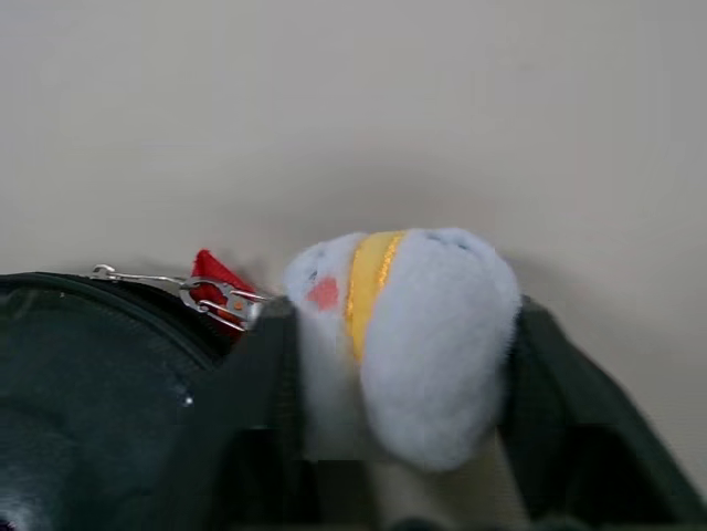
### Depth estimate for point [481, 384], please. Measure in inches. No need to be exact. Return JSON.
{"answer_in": 3}

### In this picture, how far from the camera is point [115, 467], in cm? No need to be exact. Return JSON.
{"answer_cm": 11}

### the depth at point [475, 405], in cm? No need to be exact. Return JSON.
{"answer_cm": 8}

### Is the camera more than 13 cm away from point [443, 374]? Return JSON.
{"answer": false}

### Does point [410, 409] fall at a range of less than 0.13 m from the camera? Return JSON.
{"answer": true}

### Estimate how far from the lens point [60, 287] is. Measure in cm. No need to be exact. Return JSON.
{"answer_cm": 13}

